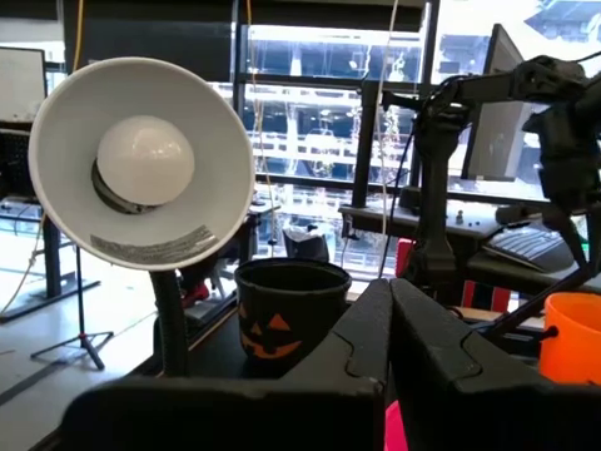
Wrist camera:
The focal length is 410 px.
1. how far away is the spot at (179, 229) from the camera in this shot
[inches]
12.0
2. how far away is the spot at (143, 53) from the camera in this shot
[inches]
132.7
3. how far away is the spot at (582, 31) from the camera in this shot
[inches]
108.0
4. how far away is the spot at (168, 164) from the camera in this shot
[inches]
10.8
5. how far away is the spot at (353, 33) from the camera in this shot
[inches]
121.9
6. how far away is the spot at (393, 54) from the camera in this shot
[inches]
121.8
